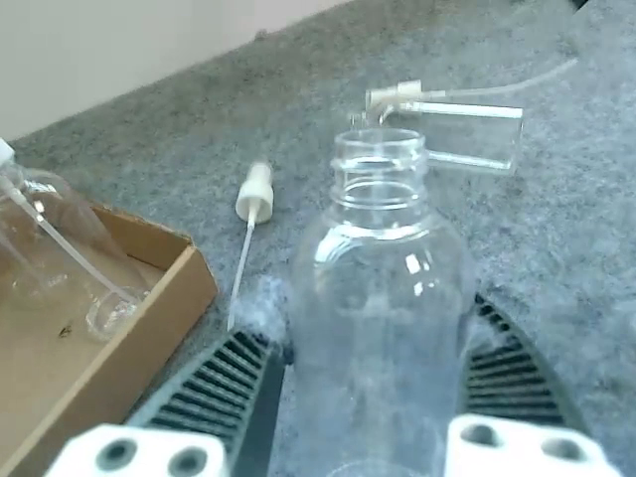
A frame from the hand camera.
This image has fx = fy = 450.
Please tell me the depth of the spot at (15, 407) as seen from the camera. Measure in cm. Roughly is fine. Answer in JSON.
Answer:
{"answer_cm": 23}
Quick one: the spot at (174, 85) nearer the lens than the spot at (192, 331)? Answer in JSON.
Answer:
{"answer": false}
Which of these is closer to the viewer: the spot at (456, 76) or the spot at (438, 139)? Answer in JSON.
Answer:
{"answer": "spot at (438, 139)"}
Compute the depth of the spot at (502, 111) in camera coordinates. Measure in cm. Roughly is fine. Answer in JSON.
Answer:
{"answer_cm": 33}
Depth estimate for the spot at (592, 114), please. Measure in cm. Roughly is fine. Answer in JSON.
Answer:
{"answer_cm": 31}
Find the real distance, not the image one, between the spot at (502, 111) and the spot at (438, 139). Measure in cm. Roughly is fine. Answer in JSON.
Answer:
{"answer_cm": 5}
